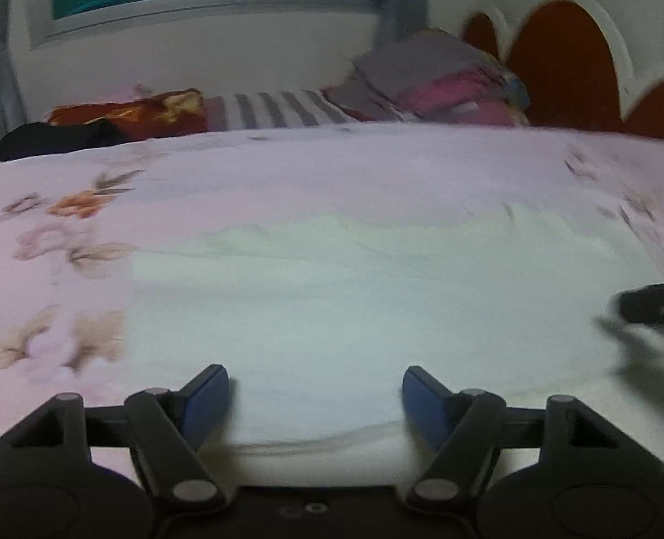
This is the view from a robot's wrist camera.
What's farther from the viewpoint: the surface at x=231, y=200 or the surface at x=105, y=286?
The surface at x=231, y=200
Tell me if the surface at x=465, y=436 is nearer to the camera than 7.4 inches. Write 1 for yes and 0 for no.
1
I'd like the distance from the camera to the surface at x=246, y=101.
~60.8 inches
